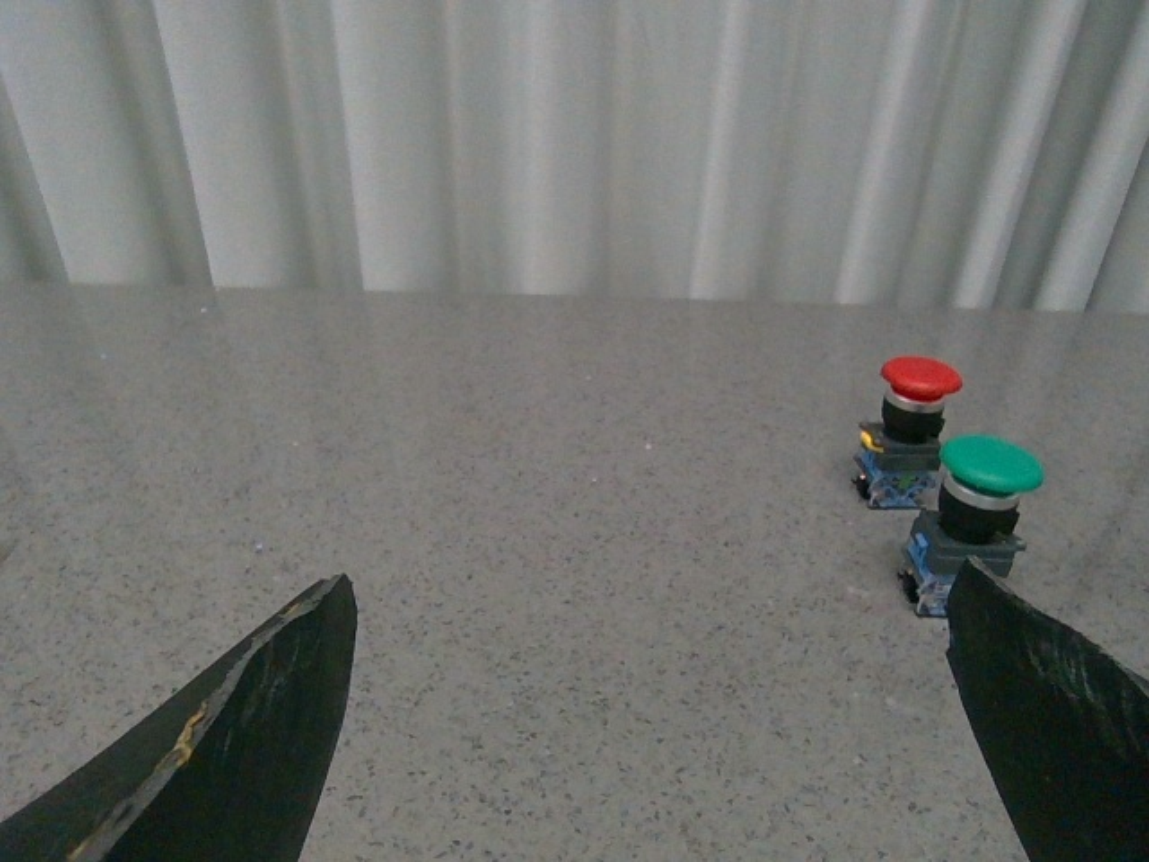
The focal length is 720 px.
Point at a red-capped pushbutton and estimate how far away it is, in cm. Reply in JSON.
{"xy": [920, 378], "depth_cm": 35.1}
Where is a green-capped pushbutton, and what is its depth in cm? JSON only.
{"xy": [995, 467], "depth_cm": 27.8}
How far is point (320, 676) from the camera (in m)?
0.086
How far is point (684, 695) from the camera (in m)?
0.272
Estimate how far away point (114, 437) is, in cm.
44.7
